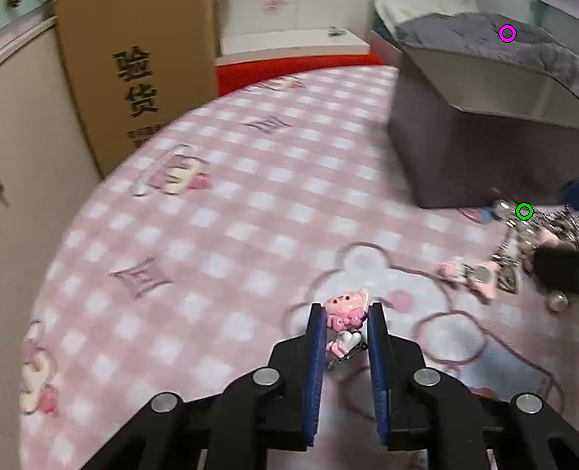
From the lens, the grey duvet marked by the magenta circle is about 1089 mm away.
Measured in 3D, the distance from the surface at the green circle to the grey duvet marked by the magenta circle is 1535 mm.
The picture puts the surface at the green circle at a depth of 179 mm.
